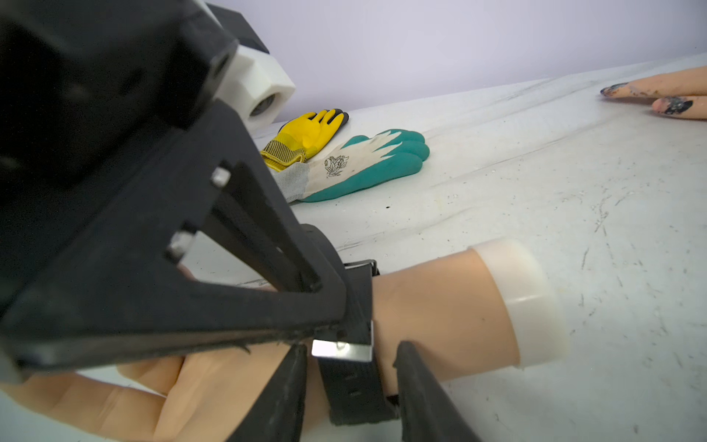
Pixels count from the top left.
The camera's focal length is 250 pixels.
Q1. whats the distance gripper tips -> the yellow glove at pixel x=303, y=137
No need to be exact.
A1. Around 40 cm to the yellow glove at pixel x=303, y=137.

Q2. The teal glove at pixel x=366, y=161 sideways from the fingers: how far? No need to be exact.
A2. 2 cm right.

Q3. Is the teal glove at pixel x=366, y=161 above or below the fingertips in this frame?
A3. The teal glove at pixel x=366, y=161 appears above the fingertips in the frame.

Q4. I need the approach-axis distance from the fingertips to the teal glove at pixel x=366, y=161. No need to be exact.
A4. 23 cm forward.

